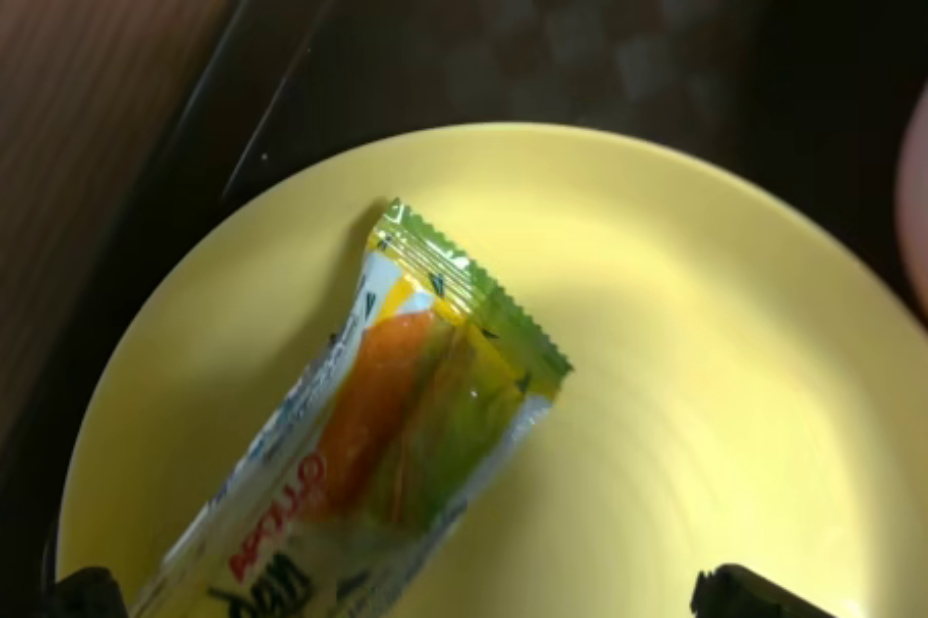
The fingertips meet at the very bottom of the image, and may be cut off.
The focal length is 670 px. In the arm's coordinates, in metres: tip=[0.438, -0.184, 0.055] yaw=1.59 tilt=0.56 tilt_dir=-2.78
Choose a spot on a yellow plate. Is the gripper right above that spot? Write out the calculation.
Yellow plate: pixel (757, 439)
Spot straight below the gripper: (450, 540)
Offset right in the picture ≈ 0.063 m
Offset up in the picture ≈ 0.023 m
Picture right, in the arm's axes = (cos(yaw), sin(yaw)) = (cos(1.59), sin(1.59)) = (-0.019, 1.000)
Picture up, in the arm's axes = (-sin(yaw), cos(yaw)) = (-1.000, -0.019)
Move = offset right × picture right + offset up × picture up = 0.063 × (-0.019, 1.000) + 0.023 × (-1.000, -0.019) = (-0.024, 0.063) m
New position = tip + move = (0.438, -0.184) + (-0.024, 0.063) = (0.414, -0.121) m
Length of the move = √((-0.024)² + 0.063²) = 0.067 m
Lined up (within 0.02 m)? 0.067 ≥ 0.02, so no
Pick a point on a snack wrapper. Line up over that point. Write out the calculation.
Snack wrapper: pixel (408, 410)
Spot straight below the gripper: (450, 540)
Offset right in the picture ≈ -0.008 m
Offset up in the picture ≈ 0.028 m
Picture right, in the arm's axes = (cos(yaw), sin(yaw)) = (cos(1.59), sin(1.59)) = (-0.019, 1.000)
Picture up, in the arm's axes = (-sin(yaw), cos(yaw)) = (-1.000, -0.019)
Move = offset right × picture right + offset up × picture up = -0.008 × (-0.019, 1.000) + 0.028 × (-1.000, -0.019) = (-0.028, -0.009) m
New position = tip + move = (0.438, -0.184) + (-0.028, -0.009) = (0.410, -0.193) m
Length of the move = √((-0.028)² + (-0.009)²) = 0.029 m
Lined up before moving (within 0.02 m)? 0.029 ≥ 0.02, so no
